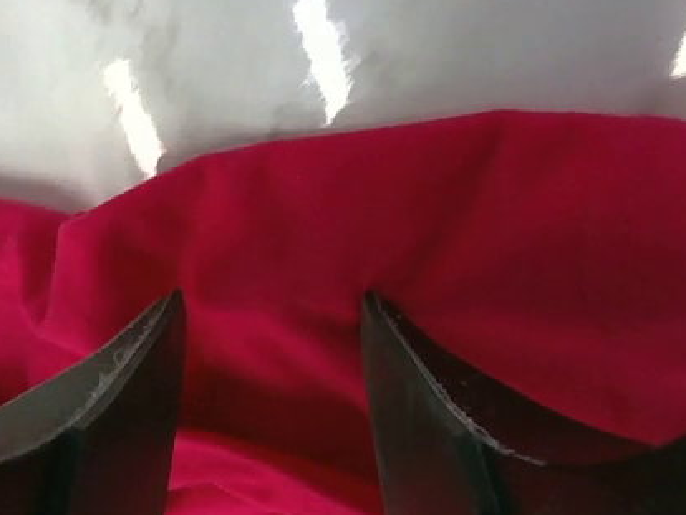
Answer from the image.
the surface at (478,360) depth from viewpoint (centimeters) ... 13.8
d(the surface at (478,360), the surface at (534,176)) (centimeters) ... 4.0
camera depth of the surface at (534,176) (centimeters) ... 12.5
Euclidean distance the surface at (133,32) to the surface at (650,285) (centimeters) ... 11.8
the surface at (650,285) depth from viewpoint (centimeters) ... 12.5
